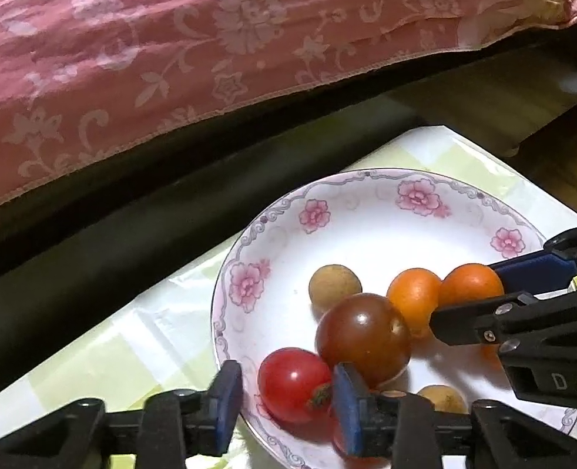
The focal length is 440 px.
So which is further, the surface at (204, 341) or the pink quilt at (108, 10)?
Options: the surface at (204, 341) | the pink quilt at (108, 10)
the surface at (204, 341)
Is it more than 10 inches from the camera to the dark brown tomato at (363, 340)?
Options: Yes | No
No
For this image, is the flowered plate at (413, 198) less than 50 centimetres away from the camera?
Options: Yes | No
Yes
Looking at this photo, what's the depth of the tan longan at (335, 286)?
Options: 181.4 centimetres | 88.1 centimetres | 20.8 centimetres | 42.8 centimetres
20.8 centimetres
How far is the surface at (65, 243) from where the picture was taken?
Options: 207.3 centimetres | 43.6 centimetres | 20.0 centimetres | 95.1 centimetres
20.0 centimetres
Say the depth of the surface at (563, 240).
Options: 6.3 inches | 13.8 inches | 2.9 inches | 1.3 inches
6.3 inches
